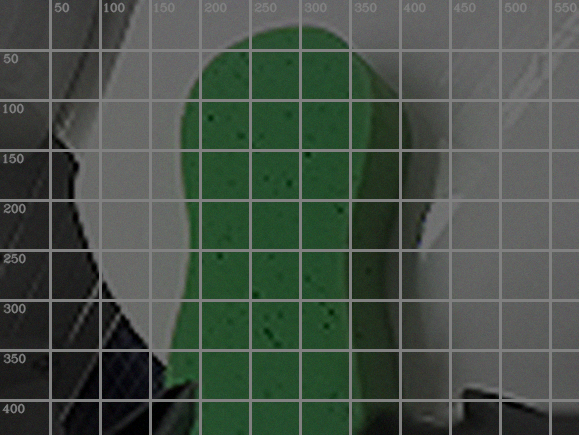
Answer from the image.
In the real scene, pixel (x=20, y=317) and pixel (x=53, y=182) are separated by fourteen inches, point to point.
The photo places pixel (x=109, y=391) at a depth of forty-three inches.
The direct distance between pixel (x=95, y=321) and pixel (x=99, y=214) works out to thirty-one inches.
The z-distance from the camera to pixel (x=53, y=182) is thirty inches.
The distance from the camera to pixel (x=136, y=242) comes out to fifteen inches.
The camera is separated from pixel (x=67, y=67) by fourteen inches.
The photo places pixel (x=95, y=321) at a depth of forty-one inches.
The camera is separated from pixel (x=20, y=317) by thirty-four inches.
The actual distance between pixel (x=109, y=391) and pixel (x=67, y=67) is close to forty inches.
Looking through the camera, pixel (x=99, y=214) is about sixteen inches away.
